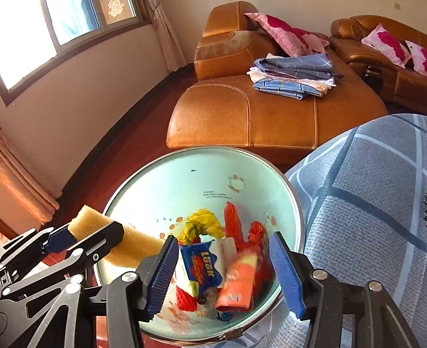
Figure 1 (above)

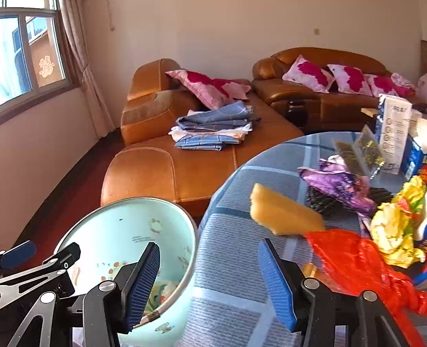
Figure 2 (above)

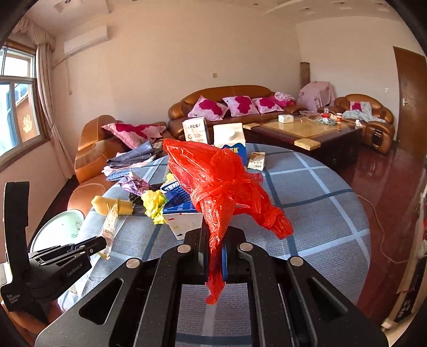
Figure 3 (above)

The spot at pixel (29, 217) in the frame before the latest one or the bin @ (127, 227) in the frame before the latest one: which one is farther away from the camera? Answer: the spot at pixel (29, 217) in the frame before the latest one
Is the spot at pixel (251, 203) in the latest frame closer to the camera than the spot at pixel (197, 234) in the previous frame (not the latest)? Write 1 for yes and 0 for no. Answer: 1
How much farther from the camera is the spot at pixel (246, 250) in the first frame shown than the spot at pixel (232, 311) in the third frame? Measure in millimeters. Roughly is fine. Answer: 139 mm
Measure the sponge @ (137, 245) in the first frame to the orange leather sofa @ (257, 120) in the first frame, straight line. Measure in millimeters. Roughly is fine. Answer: 670 mm
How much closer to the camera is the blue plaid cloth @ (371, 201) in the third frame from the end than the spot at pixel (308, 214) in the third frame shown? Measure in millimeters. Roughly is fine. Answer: 93 mm
